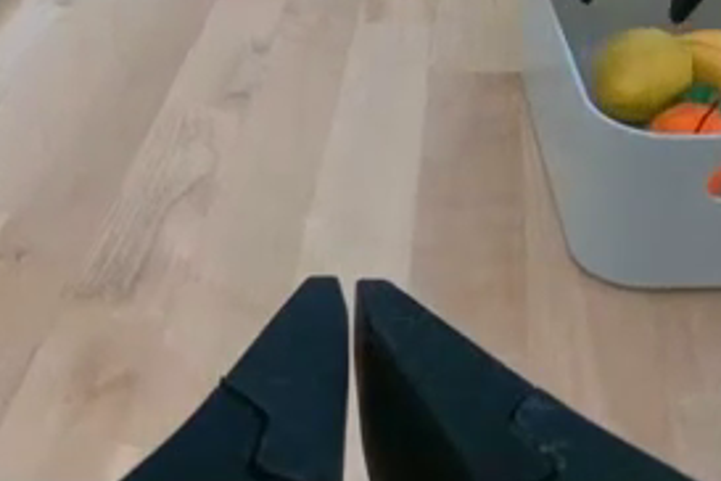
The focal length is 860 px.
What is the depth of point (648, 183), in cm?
30.1
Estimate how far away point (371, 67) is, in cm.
48.7
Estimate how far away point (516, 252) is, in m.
0.366
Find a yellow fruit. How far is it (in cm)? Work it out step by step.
Location: (643, 72)
Endpoints: (595, 76), (690, 76)
Span in pixels = 690 - 595 = 95 px
True span: about 4.1 cm
Distance = focal length * true span / span in pixels = 860 * 4.1 / 95 = 37.1 cm
